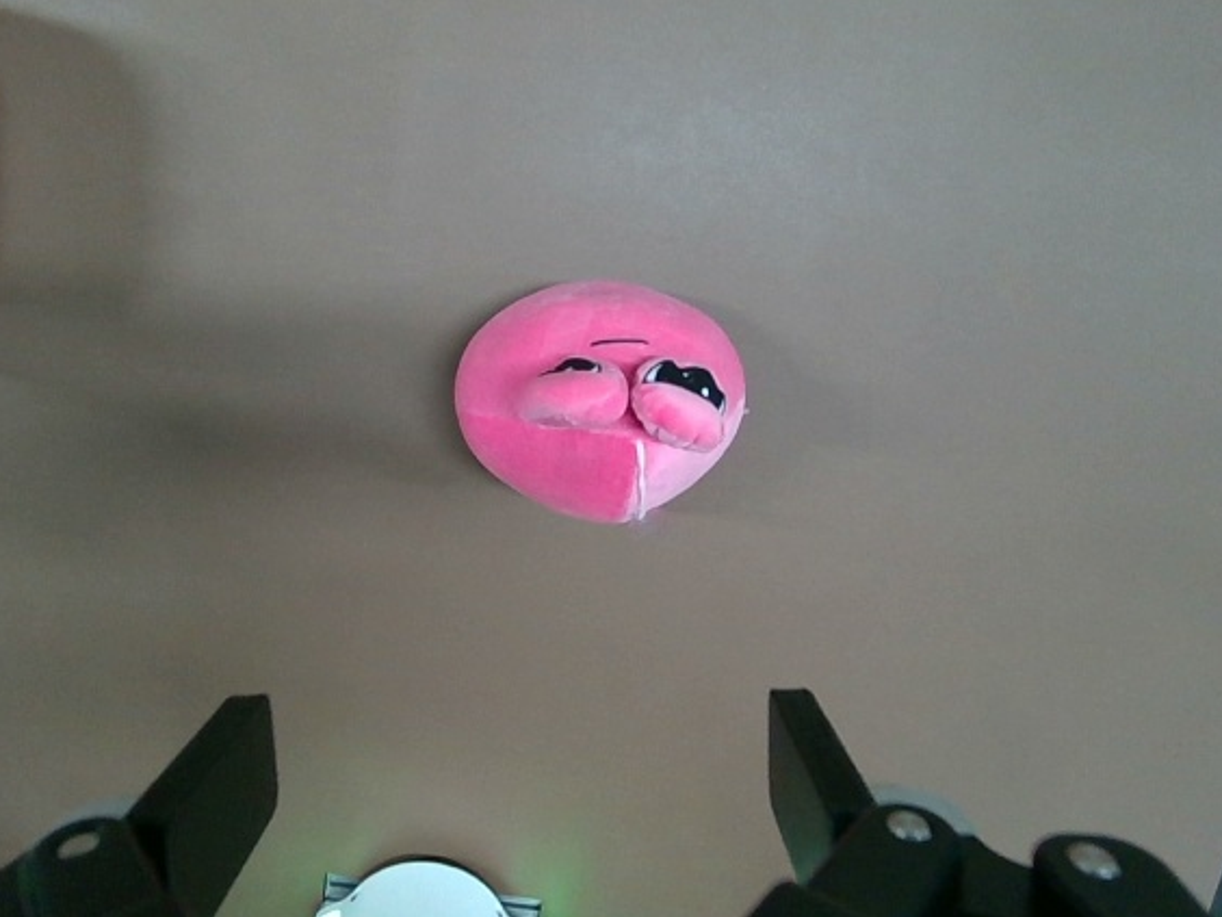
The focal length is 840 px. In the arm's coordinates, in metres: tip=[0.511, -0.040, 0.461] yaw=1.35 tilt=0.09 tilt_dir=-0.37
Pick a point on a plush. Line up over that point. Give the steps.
Plush: pixel (599, 386)
Going straight down, the gripper lands at: (557, 411)
Error right in the picture: about 0.022 m
Error up in the picture: about 0.012 m
Picture right, in the arm's axes = (cos(yaw), sin(yaw)) = (cos(1.35), sin(1.35)) = (0.219, 0.976)
Picture up, in the arm's axes = (-sin(yaw), cos(yaw)) = (-0.976, 0.219)
Move = error right * picture right + error up * picture up = 0.022 * (0.219, 0.976) + 0.012 * (-0.976, 0.219) = (-0.007, 0.024) m
Target = tip + move = (0.511, -0.040) + (-0.007, 0.024) = (0.504, -0.016) m
Length of the move = sqrt((-0.007)^2 + 0.024^2) = 0.025 m
Lined up to begin with (within 0.02 m)? 0.025 >= 0.02, so no
